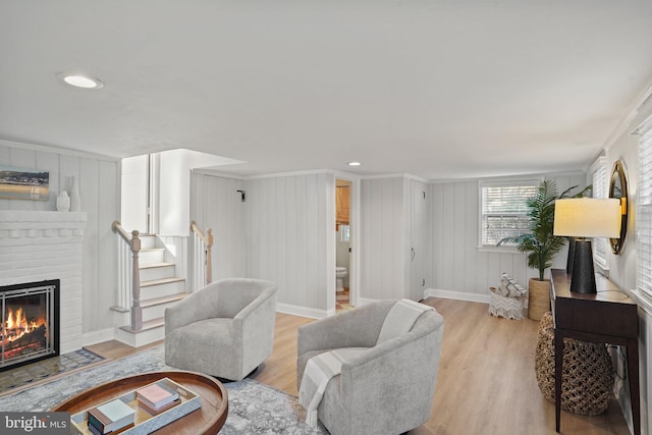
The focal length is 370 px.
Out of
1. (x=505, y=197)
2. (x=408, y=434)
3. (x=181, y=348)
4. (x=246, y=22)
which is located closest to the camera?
(x=246, y=22)

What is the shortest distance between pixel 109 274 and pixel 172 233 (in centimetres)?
107

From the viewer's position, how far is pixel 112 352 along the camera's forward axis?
12.5 ft

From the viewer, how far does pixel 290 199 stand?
18.0 feet

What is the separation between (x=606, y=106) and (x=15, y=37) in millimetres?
3146

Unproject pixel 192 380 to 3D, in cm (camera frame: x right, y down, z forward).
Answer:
(-82, 100, 226)

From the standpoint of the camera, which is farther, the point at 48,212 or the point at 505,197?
the point at 505,197

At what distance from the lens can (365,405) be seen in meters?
2.07

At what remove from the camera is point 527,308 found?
562cm

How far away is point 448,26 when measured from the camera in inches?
54.4

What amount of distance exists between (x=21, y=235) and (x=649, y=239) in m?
4.94

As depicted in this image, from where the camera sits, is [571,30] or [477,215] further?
[477,215]

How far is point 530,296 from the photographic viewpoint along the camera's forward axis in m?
5.23

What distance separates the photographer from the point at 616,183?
285 cm

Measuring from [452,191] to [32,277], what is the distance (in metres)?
5.99

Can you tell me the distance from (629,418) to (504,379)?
2.95ft

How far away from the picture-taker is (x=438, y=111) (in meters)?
2.43

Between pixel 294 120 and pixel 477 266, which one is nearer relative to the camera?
pixel 294 120

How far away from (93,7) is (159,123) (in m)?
1.54

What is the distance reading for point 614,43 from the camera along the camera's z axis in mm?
1498

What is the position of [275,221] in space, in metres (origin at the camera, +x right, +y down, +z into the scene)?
(-0.78, 0.06, 5.67)

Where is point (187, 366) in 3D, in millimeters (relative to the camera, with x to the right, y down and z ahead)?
(-1160, 1249, 3090)

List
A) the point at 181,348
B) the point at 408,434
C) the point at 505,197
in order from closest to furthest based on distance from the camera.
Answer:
1. the point at 408,434
2. the point at 181,348
3. the point at 505,197
